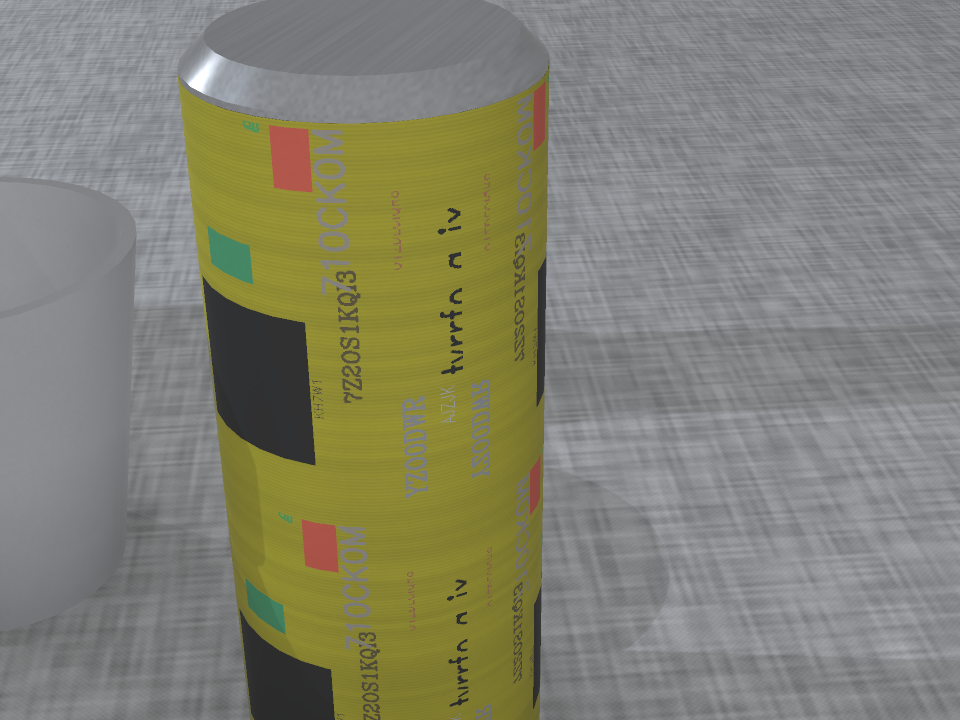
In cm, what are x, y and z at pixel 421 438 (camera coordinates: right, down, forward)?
(-0.8, 1.1, 20.7)

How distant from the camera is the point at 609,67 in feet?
2.078

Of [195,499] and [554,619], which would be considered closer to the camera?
[554,619]

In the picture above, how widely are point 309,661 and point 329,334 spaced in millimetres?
60

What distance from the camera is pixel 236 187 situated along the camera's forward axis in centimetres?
19.3

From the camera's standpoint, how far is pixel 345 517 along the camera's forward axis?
0.698 ft

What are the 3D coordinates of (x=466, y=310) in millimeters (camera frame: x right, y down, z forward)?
(-2, -7, 201)

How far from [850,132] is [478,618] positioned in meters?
0.382

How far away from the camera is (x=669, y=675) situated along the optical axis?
0.282m

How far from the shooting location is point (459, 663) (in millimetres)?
230

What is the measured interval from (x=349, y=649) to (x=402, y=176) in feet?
0.261

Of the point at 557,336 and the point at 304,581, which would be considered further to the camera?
the point at 557,336

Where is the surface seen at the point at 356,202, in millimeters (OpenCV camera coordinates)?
(-16, -21, 188)

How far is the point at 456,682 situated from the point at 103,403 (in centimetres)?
9.9

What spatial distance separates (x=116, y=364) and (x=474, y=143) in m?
0.124

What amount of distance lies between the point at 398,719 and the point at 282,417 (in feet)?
0.188

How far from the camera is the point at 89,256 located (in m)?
0.311

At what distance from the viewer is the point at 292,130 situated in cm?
18.5

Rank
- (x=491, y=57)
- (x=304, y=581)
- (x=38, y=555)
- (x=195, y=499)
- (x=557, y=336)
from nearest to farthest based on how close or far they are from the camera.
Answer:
1. (x=491, y=57)
2. (x=304, y=581)
3. (x=38, y=555)
4. (x=195, y=499)
5. (x=557, y=336)

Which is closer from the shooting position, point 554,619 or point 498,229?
point 498,229

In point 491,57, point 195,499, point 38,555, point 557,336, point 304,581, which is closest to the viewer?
point 491,57

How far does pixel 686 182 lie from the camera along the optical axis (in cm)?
51.2

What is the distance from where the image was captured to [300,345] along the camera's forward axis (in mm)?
200
